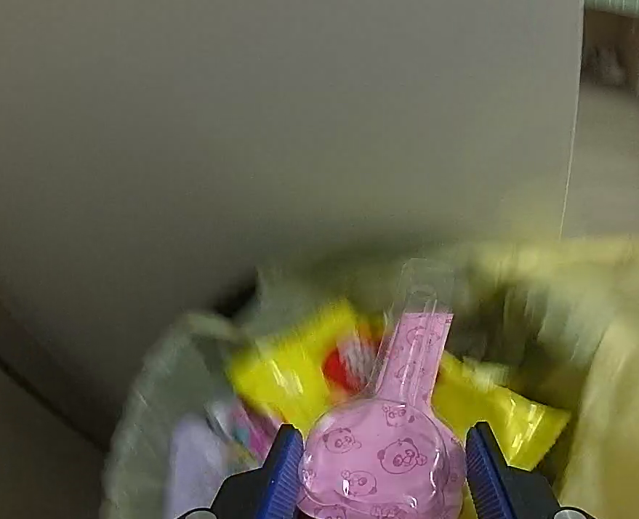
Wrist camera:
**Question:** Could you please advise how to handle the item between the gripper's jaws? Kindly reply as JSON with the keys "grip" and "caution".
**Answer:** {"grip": "Hold it gently but securely from both sides of its rounded part.", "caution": "Avoid squeezing hard, as the clear plastic could bend or crack."}

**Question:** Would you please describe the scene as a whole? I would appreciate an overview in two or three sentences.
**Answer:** A gripper with dark blue ridged pads is at a pink, panda-printed plastic item above a lined bin or similar container. Shiny yellow packaging with a red patch and some other wrappers lie inside it. A plain grey surface fills the background, and parts of the picture are blurry.

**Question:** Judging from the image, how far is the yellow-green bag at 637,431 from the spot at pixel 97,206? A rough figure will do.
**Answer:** Around 28 centimeters

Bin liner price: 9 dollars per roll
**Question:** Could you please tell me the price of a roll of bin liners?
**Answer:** A roll of bin liners costs 9 dollars.

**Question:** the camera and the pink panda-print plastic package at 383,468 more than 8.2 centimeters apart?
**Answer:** Yes

